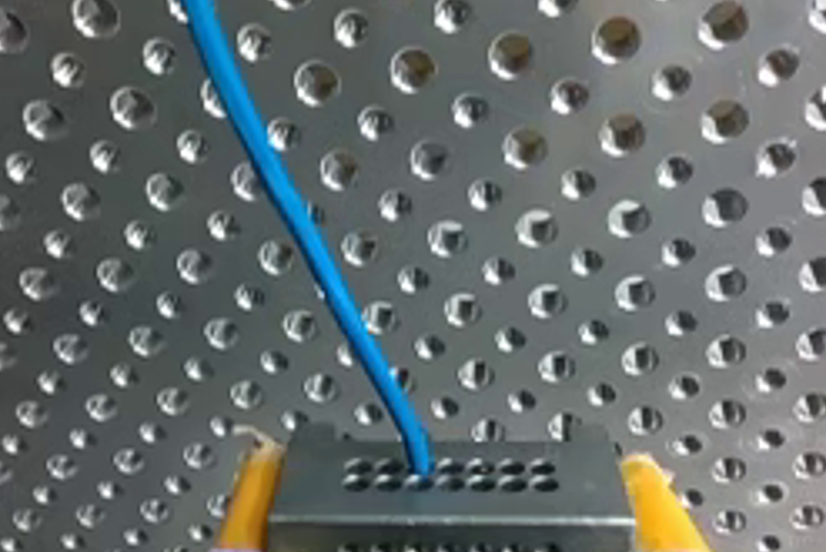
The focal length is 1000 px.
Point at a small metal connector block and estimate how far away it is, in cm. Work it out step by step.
Position in the image: (516, 520)
Edges: (276, 506), (630, 515)
Span in pixels = √((630 - 276)² + (515 - 506)²) = 354 px
Actual span ≈ 4.0 cm
Distance = focal length · actual span / span in pixels = 1000 · 4.0 / 354 = 11.3 cm
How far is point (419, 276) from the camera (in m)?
0.24
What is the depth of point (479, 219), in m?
0.22
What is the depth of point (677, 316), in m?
0.24
